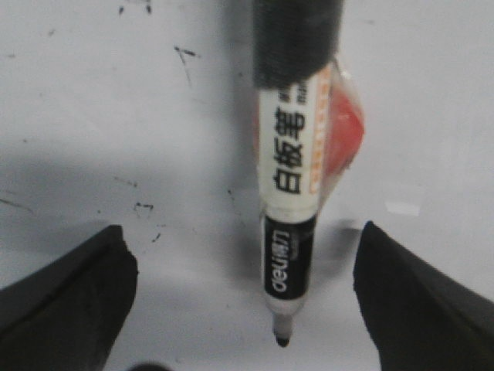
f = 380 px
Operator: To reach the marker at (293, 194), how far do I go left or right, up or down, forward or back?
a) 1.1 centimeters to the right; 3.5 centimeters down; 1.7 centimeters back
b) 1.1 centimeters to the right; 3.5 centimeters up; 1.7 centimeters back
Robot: b
